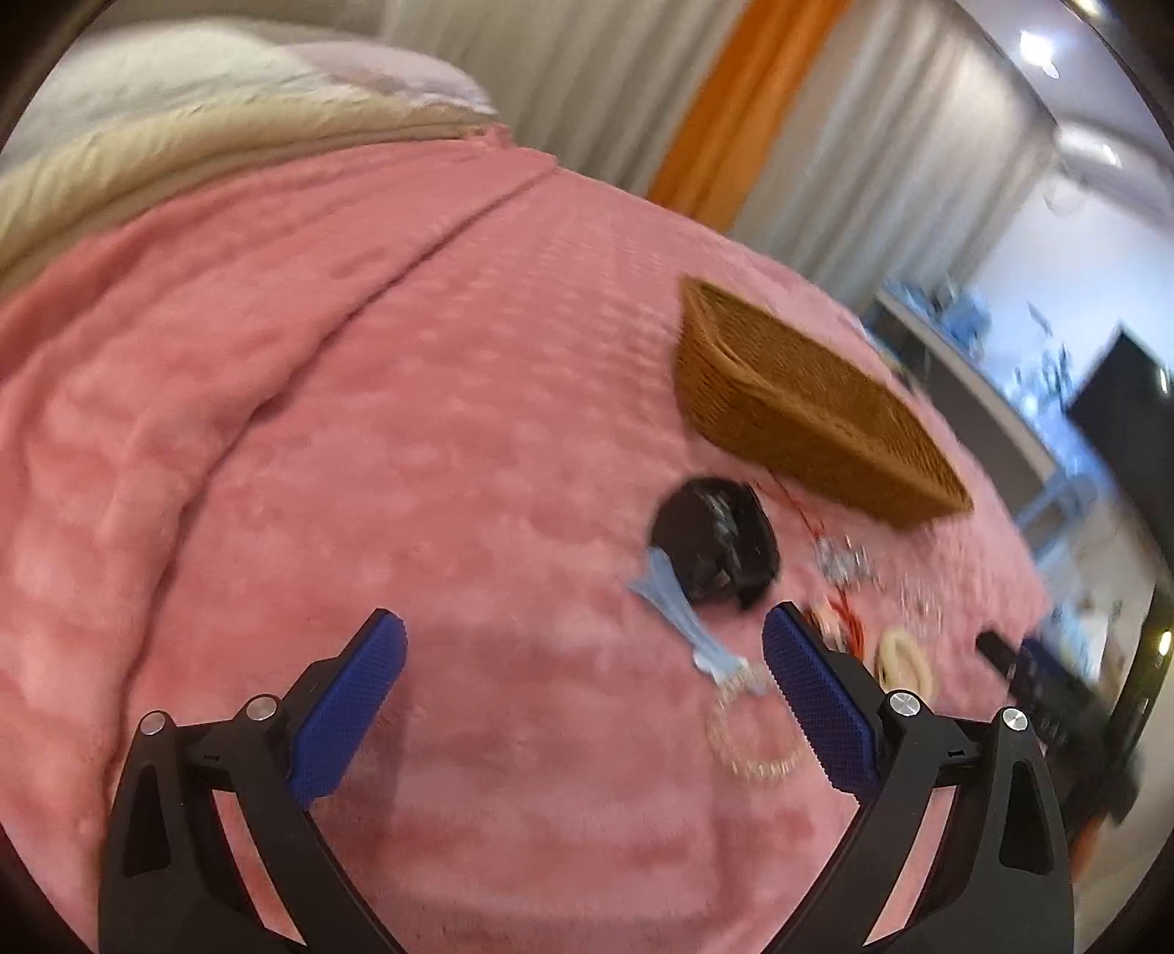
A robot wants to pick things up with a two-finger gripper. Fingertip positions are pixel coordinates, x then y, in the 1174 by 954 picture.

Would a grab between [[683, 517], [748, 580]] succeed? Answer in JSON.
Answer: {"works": false, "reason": "too_narrow"}

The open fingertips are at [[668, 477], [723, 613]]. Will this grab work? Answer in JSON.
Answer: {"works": true}

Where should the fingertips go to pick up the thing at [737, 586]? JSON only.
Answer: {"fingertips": [[649, 487], [780, 610]]}

